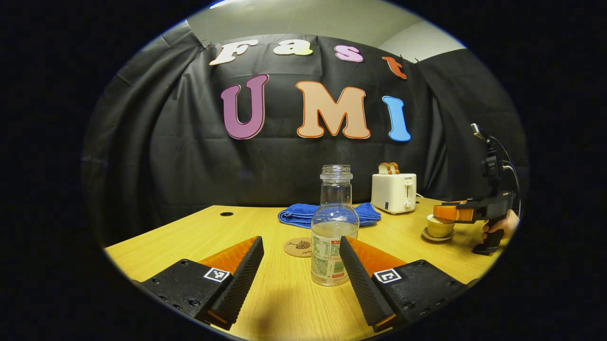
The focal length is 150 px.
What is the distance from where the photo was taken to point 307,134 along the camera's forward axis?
0.606 metres

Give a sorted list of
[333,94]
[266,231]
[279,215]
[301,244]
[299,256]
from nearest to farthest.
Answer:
1. [299,256]
2. [301,244]
3. [266,231]
4. [279,215]
5. [333,94]

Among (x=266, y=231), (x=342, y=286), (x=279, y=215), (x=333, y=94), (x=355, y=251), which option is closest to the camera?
(x=355, y=251)

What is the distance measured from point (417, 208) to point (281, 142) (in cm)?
66.0

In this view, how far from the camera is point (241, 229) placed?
39.2 centimetres

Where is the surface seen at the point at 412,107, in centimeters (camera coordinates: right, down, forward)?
(64.2, -44.0, 64.2)

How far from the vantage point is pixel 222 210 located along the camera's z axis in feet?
1.852

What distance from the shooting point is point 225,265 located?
0.271ft

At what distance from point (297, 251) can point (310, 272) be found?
0.258ft

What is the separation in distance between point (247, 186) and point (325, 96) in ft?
1.873

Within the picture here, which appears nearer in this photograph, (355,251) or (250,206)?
(355,251)

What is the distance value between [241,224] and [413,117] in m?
1.022

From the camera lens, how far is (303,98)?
1.952 feet

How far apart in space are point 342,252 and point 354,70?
0.887 meters

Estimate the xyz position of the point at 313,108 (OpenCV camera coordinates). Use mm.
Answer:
(43, -319, 596)

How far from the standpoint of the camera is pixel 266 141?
610 mm

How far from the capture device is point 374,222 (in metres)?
0.386

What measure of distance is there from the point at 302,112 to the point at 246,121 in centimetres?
24.4

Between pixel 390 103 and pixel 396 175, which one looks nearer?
pixel 396 175

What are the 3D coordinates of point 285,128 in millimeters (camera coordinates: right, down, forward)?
(-73, -216, 605)

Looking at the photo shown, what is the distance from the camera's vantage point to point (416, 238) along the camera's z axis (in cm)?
25.9

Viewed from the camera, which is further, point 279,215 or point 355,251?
point 279,215

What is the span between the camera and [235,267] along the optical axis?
0.272 ft
